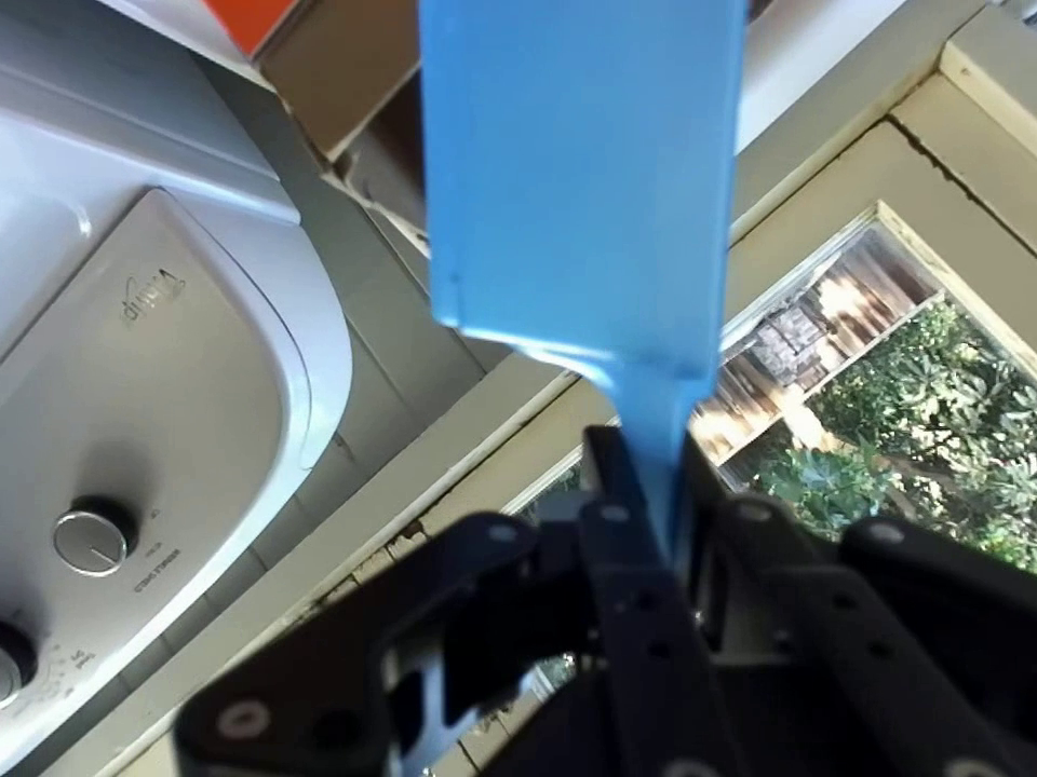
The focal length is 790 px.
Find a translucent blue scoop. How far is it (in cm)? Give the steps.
Position in the image: (577, 90)
Edge pixels: (431, 276), (723, 276)
Apparent span = 723 - 431 = 292 px
Physical span ≈ 5.4 cm
Depth = focal length × physical span / apparent span = 790 × 5.4 / 292 = 14.6 cm
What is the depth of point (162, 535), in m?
0.55
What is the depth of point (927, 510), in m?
0.65
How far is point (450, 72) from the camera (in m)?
0.14
